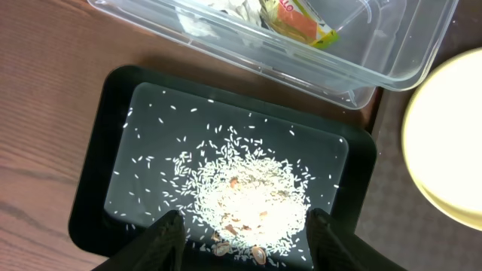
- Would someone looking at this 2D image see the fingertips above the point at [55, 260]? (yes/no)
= yes
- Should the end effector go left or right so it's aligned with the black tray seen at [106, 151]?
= left
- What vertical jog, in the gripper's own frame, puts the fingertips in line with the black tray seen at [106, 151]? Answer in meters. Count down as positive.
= +0.058
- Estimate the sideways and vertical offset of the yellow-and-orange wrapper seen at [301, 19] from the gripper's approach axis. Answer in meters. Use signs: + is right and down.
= +0.061, -0.070
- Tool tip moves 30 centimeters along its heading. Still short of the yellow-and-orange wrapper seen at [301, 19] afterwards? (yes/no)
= no
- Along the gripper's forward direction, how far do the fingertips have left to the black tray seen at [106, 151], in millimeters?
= 156
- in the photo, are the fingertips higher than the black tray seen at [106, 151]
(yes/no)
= no
